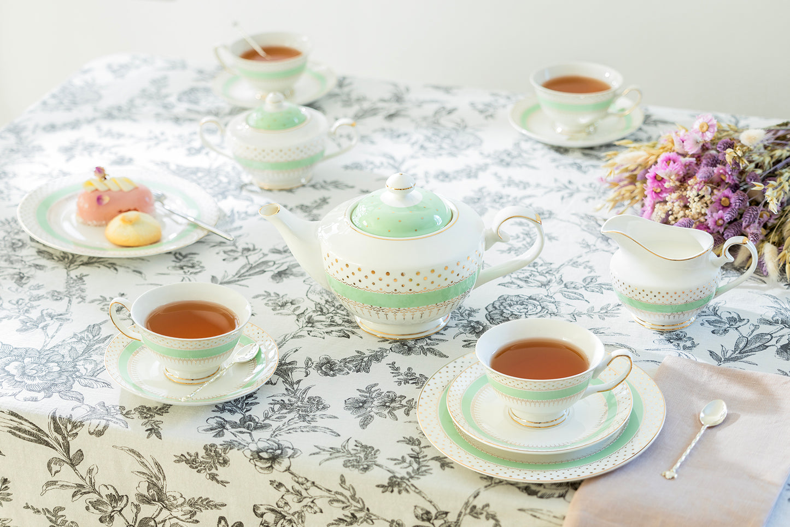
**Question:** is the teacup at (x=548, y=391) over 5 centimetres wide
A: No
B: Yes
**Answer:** B

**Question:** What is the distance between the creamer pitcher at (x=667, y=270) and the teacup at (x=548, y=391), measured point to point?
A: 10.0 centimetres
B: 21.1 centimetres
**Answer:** B

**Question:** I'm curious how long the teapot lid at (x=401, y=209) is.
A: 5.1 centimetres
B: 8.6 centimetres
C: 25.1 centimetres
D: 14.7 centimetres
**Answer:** B

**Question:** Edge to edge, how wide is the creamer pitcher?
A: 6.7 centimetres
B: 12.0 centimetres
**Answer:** B

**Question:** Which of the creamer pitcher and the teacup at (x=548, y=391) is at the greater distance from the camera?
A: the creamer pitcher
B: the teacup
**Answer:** A

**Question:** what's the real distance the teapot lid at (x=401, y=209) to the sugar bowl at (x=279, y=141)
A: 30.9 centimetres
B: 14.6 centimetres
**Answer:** A

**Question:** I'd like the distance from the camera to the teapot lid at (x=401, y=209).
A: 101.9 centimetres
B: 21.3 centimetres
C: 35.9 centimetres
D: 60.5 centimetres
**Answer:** A

